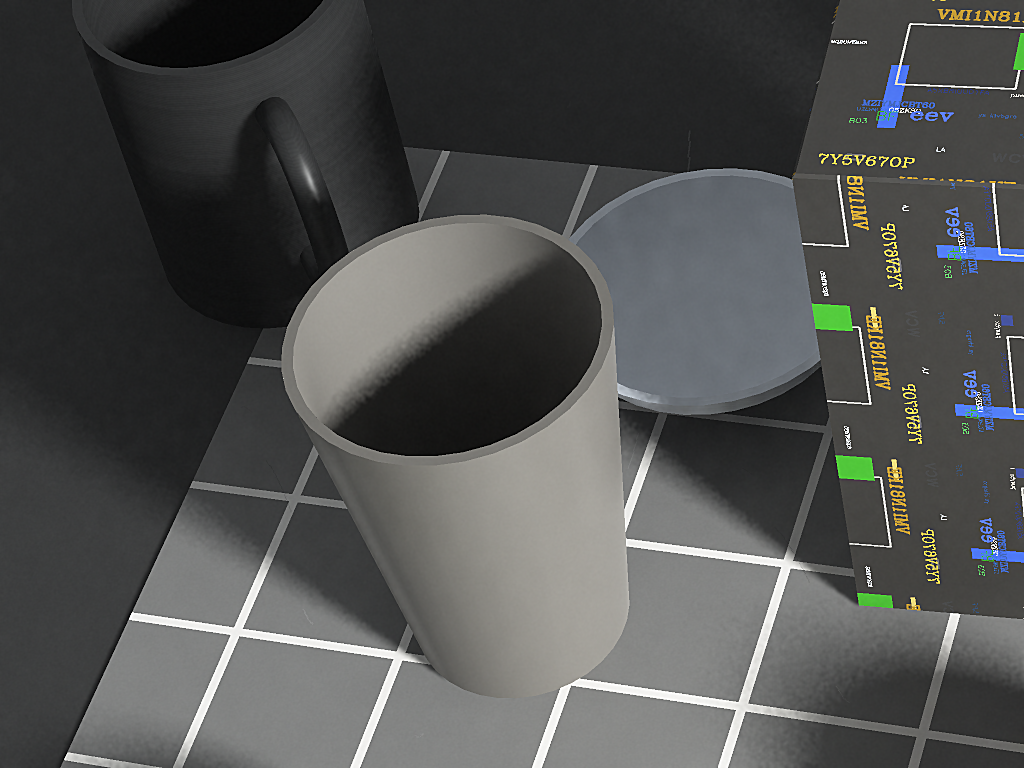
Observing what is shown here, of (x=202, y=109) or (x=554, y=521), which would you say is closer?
(x=554, y=521)

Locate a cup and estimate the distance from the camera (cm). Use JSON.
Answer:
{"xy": [460, 378], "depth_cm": 90.7}

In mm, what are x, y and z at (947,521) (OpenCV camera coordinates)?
(113, 36, 873)

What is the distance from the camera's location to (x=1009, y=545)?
87.4cm

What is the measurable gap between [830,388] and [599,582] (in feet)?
0.287

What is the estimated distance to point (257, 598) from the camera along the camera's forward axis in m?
0.948

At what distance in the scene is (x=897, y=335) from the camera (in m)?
0.823

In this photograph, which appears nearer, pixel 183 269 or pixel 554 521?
pixel 554 521

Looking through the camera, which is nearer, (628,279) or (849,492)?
(849,492)

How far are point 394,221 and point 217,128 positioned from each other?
0.264ft

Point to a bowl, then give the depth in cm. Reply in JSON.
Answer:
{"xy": [705, 290], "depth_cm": 99.2}

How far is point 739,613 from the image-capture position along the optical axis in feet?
3.003

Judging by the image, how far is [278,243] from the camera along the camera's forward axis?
99.1 centimetres

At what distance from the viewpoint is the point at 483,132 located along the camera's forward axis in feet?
3.481

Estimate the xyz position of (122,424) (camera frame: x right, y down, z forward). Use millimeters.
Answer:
(-116, 12, 1004)

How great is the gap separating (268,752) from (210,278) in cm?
16.5

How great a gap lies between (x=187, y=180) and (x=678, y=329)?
14.9 centimetres

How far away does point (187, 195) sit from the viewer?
981 millimetres

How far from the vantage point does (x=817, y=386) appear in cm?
96.5
